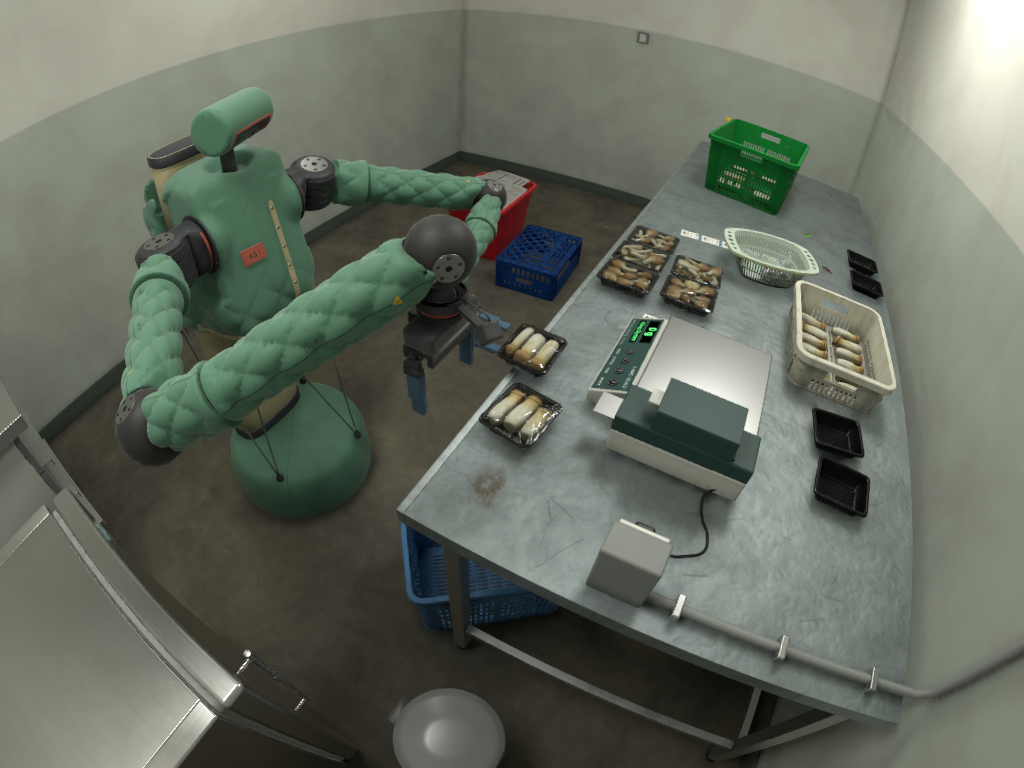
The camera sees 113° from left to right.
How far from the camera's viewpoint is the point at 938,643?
659 mm

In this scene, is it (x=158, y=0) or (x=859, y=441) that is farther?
(x=158, y=0)

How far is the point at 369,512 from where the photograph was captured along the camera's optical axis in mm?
1767

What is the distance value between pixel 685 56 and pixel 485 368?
2.54m

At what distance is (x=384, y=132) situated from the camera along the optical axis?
3.26m

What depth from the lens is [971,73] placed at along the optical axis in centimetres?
106.9

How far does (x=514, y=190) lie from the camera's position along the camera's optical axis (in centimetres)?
297.5

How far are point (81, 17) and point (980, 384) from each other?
318.8 cm

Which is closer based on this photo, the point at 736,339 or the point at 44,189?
the point at 736,339

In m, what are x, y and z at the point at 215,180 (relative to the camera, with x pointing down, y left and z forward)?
(-0.462, 0.673, 0.982)

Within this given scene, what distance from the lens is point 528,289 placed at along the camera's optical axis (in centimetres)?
276.1

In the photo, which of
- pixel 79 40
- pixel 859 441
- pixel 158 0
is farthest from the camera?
pixel 158 0

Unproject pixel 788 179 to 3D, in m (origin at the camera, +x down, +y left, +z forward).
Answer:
(-0.852, -1.152, 1.834)

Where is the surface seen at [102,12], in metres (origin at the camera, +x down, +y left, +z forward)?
(-1.524, 1.680, 1.253)

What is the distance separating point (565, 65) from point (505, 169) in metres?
1.06

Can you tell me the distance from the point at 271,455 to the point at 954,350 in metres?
2.13

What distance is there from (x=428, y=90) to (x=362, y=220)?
3.829ft

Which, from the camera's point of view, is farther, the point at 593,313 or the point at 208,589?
the point at 208,589

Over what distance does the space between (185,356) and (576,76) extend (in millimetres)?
3176

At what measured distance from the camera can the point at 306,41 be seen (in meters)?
2.31

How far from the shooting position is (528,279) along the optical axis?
2.72m

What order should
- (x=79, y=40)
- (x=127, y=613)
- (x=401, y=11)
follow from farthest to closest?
(x=401, y=11), (x=79, y=40), (x=127, y=613)

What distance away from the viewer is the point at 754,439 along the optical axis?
0.91 m
